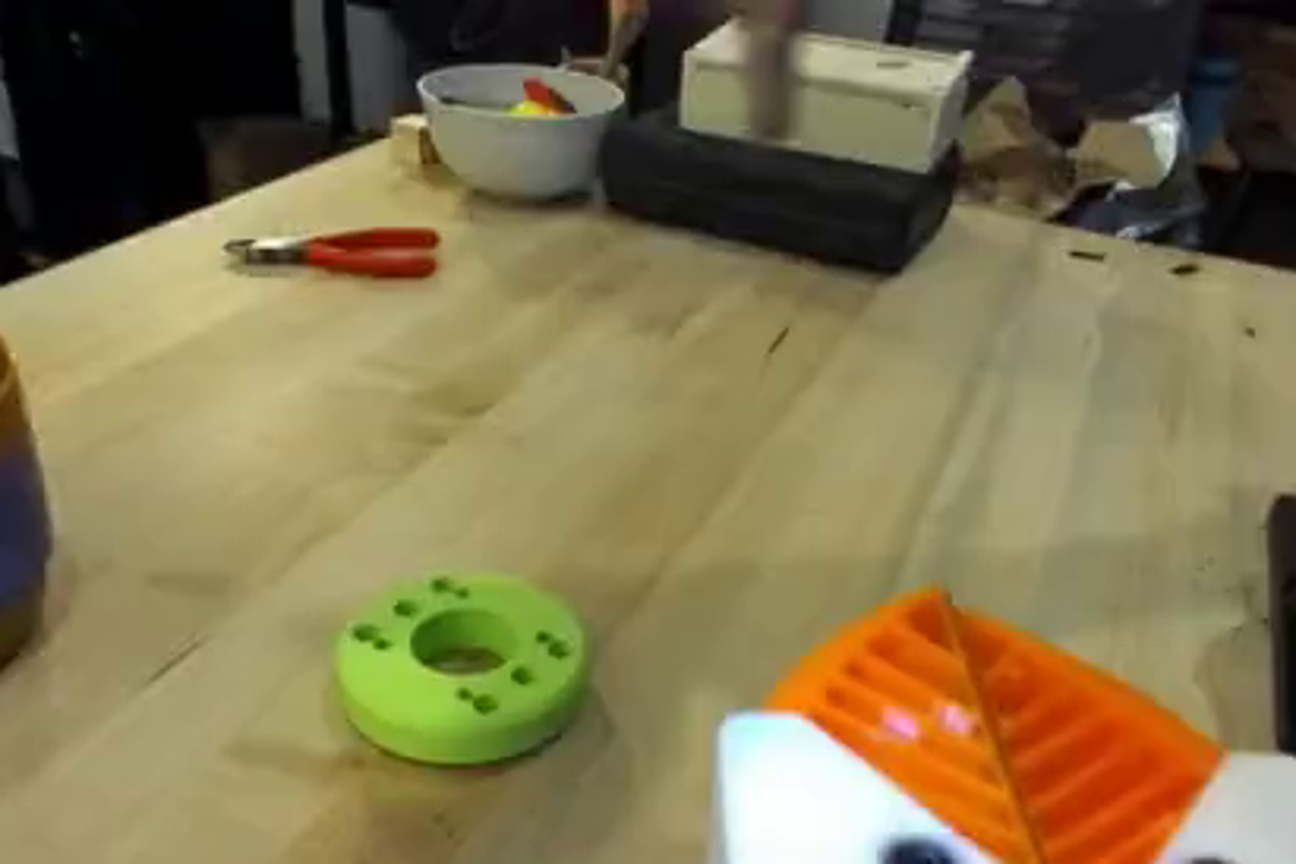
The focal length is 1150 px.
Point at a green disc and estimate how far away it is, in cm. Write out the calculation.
Position in the image: (468, 644)
Endpoints: (338, 670), (588, 670)
Span in pixels = 588 − 338 = 250 px
Actual span ≈ 8.5 cm
Depth = focal length × actual span ÷ span in pixels = 1150 × 8.5 ÷ 250 = 39.1 cm
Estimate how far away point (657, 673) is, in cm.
43.6
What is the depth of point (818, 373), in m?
0.66
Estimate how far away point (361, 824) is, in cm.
36.4
